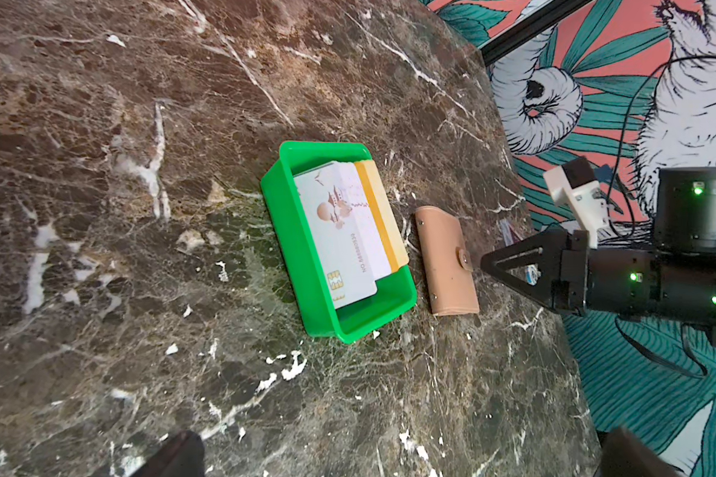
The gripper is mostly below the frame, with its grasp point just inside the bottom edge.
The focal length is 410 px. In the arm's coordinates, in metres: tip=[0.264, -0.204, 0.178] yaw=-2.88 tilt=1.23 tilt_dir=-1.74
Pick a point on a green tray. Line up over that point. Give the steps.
Green tray: at (359, 317)
Spot straight below the gripper: (116, 475)
Gap right in the picture ≈ 0.121 m
Gap up in the picture ≈ 0.096 m
Picture right, in the arm's axes = (cos(yaw), sin(yaw)) = (cos(-2.88), sin(-2.88)) = (-0.966, -0.259)
Picture up, in the arm's axes = (-sin(yaw), cos(yaw)) = (0.259, -0.966)
Move = gap right × picture right + gap up × picture up = 0.121 × (-0.966, -0.259) + 0.096 × (0.259, -0.966) = (-0.092, -0.124) m
New position = tip + move = (0.264, -0.204) + (-0.092, -0.124) = (0.172, -0.328) m
Length of the move = √((-0.092)² + (-0.124)²) = 0.154 m
Lined up already (within 0.02 m)? 0.154 ≥ 0.02, so no
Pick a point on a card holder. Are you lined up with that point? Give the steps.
Card holder: at (448, 265)
Spot straight below the gripper: (116, 475)
Gap right in the picture ≈ 0.247 m
Gap up in the picture ≈ 0.182 m
Picture right, in the arm's axes = (cos(yaw), sin(yaw)) = (cos(-2.88), sin(-2.88)) = (-0.966, -0.259)
Picture up, in the arm's axes = (-sin(yaw), cos(yaw)) = (0.259, -0.966)
Move = gap right × picture right + gap up × picture up = 0.247 × (-0.966, -0.259) + 0.182 × (0.259, -0.966) = (-0.191, -0.240) m
New position = tip + move = (0.264, -0.204) + (-0.191, -0.240) = (0.073, -0.444) m
Length of the move = √((-0.191)² + (-0.240)²) = 0.307 m
Lined up (within 0.02 m)? 0.307 ≥ 0.02, so no
